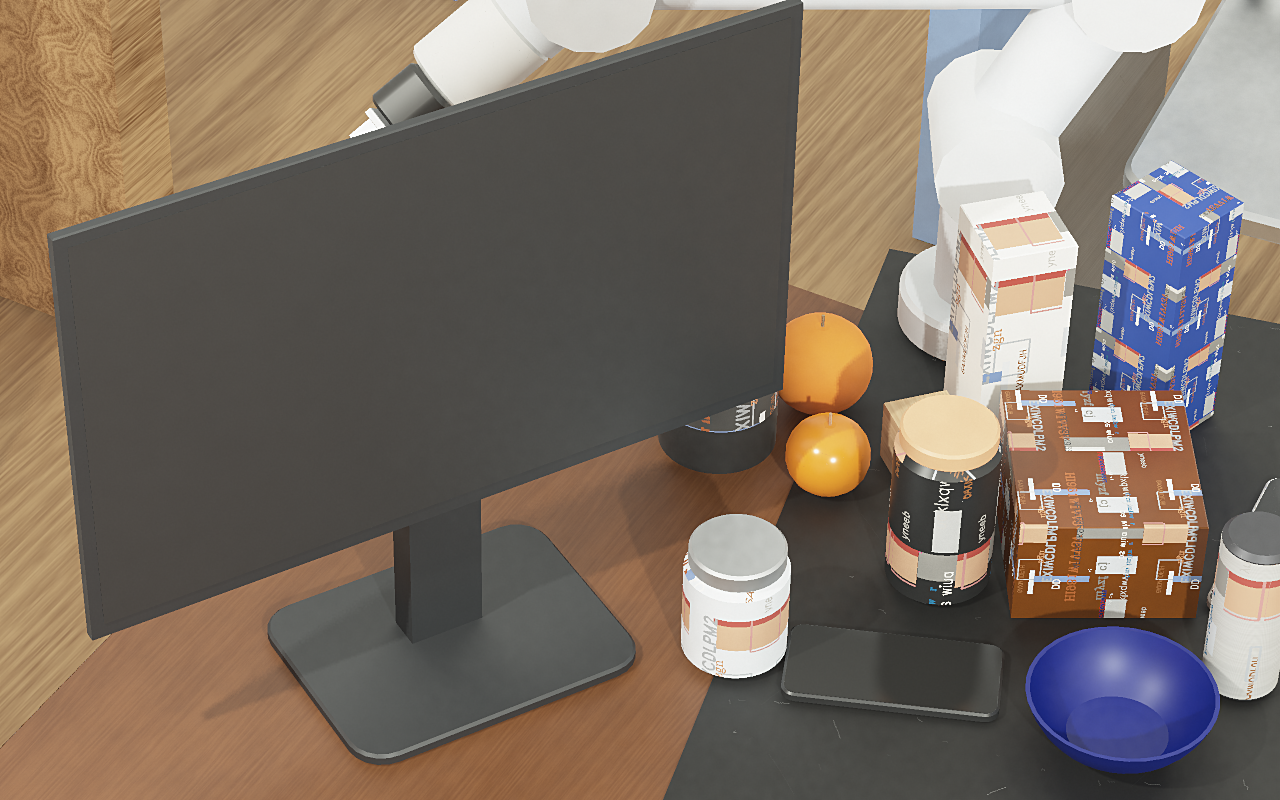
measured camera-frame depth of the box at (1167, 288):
9.0 ft
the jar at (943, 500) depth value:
8.7 ft
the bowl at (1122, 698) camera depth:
8.6 ft
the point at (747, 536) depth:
8.6 ft
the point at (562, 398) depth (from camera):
8.5 ft
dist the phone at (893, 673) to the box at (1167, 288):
1.2 ft
